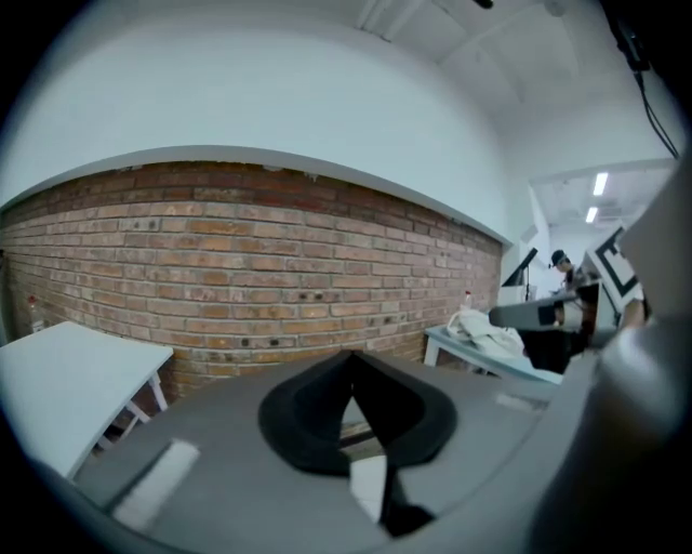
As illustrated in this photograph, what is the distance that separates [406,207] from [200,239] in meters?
0.891

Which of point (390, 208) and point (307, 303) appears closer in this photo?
point (307, 303)

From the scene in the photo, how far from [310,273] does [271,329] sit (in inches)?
10.17

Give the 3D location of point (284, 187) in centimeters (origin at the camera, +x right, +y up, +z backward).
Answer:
(-23.2, 31.3, -54.6)

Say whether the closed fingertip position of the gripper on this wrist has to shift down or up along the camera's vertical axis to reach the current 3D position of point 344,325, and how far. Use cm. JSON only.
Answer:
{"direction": "down", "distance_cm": 17.3}

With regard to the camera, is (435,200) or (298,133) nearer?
(298,133)

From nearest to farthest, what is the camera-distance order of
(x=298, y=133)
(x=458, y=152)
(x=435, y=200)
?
(x=298, y=133) → (x=435, y=200) → (x=458, y=152)

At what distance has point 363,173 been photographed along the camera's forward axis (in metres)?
0.526

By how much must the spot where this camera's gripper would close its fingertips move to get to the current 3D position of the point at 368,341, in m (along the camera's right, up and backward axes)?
(0.089, -0.271, -0.607)

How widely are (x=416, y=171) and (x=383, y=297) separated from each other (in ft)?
1.908

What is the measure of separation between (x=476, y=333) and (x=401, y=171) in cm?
76.2

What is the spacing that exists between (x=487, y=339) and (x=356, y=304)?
610 millimetres

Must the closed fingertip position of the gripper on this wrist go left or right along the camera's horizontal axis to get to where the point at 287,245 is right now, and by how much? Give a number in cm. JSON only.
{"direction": "left", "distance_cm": 22.6}

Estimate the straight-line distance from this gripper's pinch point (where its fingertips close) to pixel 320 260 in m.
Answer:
0.528

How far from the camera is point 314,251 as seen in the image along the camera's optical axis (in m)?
0.606

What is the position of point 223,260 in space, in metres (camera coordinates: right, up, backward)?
(-0.427, 0.039, -0.481)

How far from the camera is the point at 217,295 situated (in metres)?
0.478

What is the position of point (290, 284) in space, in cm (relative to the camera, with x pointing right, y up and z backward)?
(-20.8, -4.6, -57.6)

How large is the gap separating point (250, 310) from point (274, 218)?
1.120 feet

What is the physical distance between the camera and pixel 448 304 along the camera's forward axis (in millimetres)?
946

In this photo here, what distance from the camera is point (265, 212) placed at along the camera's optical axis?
527 mm

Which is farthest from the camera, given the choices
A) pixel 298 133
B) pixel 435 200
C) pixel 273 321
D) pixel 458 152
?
pixel 458 152

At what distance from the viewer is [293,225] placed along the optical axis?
1.872ft

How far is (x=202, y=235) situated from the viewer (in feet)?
1.466

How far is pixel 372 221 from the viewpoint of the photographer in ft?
2.278

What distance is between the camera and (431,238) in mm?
851

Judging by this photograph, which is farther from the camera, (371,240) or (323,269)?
(371,240)
